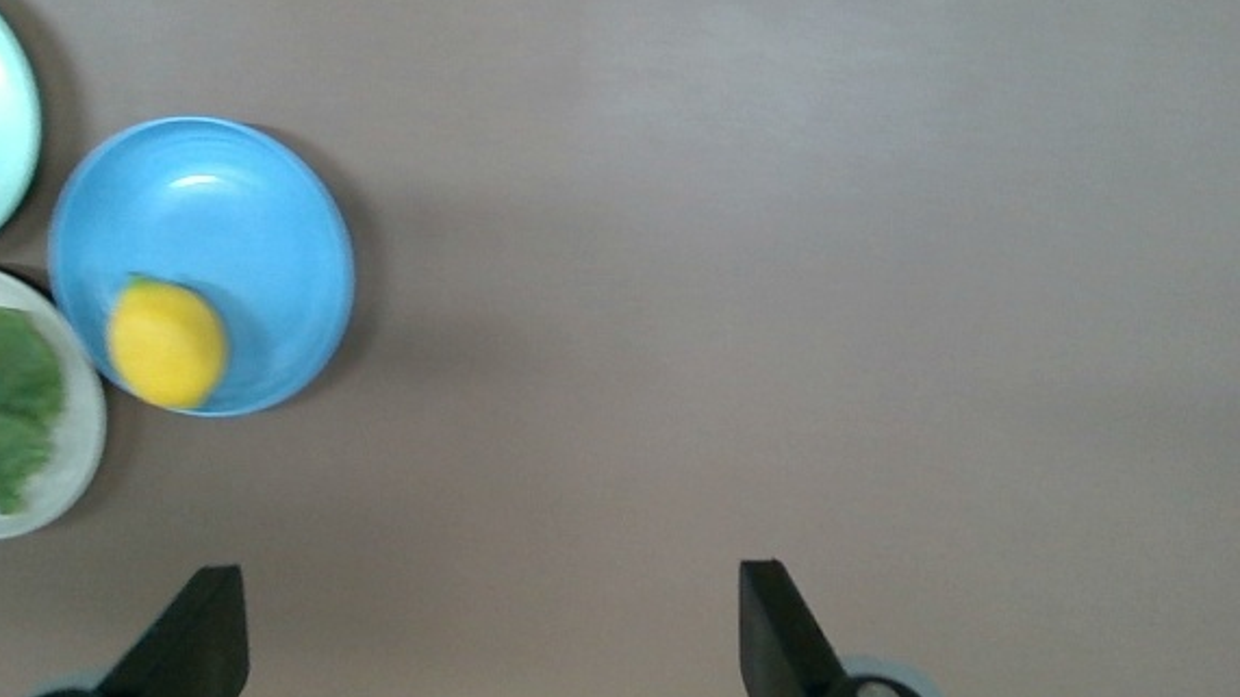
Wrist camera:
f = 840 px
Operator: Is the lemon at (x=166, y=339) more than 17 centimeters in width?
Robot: No.
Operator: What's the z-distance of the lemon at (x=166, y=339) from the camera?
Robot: 51.3 centimeters.
